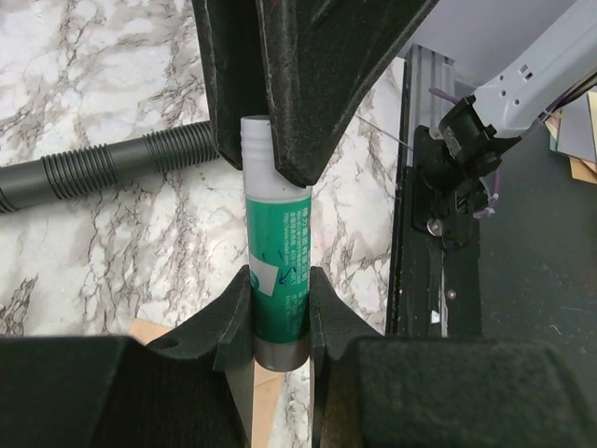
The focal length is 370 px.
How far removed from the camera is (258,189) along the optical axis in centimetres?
10.0

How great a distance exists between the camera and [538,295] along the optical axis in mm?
536

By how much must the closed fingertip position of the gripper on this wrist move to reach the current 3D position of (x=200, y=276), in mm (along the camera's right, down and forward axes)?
(-105, 34, 254)

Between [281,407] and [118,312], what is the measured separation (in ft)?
1.188

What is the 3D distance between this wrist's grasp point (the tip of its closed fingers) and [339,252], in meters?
0.326

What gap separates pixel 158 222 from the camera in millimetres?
414

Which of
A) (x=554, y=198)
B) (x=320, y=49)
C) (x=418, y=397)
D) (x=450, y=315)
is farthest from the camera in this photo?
(x=554, y=198)

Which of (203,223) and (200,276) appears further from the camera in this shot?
(203,223)

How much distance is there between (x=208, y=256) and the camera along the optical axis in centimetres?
41.6

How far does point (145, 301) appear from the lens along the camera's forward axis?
1.234 feet

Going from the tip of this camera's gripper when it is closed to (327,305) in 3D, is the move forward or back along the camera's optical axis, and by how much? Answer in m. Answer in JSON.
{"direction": "back", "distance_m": 0.050}

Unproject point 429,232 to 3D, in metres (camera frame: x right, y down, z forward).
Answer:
(0.182, 0.006, 0.520)

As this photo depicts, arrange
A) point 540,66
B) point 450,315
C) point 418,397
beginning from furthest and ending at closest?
point 450,315, point 540,66, point 418,397

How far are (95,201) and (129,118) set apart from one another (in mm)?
124

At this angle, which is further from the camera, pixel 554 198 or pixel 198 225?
pixel 554 198

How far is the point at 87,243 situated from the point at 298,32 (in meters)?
0.381

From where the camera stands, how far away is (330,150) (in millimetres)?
95

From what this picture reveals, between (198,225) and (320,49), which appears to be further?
(198,225)

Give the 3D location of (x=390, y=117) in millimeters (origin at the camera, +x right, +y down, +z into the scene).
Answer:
(148, -186, 608)

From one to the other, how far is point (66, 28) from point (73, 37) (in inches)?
0.70

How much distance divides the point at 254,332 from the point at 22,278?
0.375 meters

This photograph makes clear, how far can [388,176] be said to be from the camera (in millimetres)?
550

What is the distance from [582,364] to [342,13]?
615mm

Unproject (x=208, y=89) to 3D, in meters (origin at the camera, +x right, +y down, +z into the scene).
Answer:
(-0.025, -0.037, 0.098)

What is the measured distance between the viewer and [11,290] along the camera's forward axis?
34.4cm

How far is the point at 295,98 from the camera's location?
84 mm

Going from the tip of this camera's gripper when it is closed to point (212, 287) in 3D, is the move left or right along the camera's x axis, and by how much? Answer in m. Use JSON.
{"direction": "left", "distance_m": 0.092}
